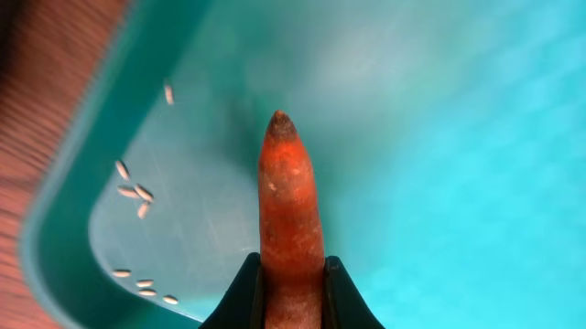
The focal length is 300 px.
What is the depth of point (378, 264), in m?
0.136
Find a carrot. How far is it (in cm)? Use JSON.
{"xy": [291, 237], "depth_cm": 8.0}
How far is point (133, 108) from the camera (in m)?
0.096
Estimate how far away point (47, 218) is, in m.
0.101
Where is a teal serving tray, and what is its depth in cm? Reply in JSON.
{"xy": [428, 90], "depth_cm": 10.7}
